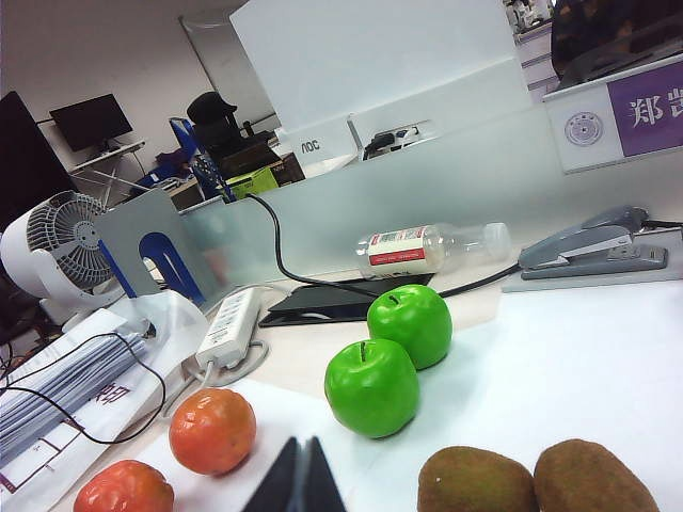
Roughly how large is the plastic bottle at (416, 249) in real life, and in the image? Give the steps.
Real size ≈ 20.7 cm
Edges: (356, 256), (509, 240)
Apparent size = √((509 − 356)² + (256 − 240)²) = 154 px
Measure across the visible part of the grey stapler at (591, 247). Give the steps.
Real size ≈ 5.6 cm
Edges: (589, 219), (594, 274)
Apparent size = √((594 − 589)² + (274 − 219)²) = 55 px
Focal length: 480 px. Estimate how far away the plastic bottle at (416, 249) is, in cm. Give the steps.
Distance = focal length × real size ÷ apparent size = 480 × 20.7 ÷ 154 = 64.5 cm
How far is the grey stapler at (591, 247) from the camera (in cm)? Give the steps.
Distance = focal length × real size ÷ apparent size = 480 × 5.6 ÷ 55 = 48.9 cm
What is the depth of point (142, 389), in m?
0.633
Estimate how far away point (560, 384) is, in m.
0.383
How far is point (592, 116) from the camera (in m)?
0.499
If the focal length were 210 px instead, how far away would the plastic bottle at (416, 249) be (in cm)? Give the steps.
Distance = focal length × real size ÷ apparent size = 210 × 20.7 ÷ 154 = 28.2 cm
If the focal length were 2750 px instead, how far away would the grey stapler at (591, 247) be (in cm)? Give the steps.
Distance = focal length × real size ÷ apparent size = 2750 × 5.6 ÷ 55 = 280.0 cm
